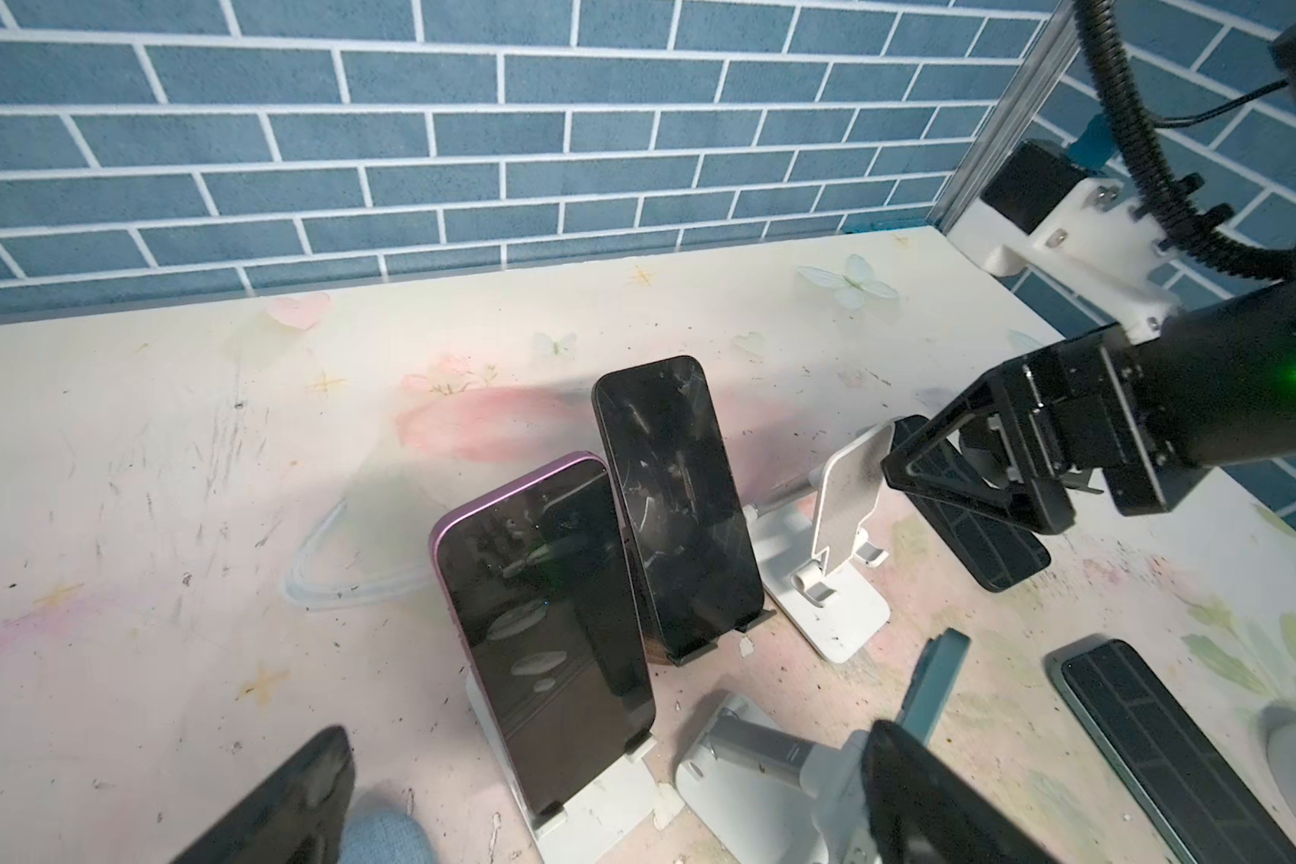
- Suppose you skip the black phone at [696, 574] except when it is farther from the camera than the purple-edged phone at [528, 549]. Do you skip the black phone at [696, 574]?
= no
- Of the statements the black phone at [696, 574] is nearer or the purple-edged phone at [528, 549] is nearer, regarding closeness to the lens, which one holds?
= the purple-edged phone is nearer
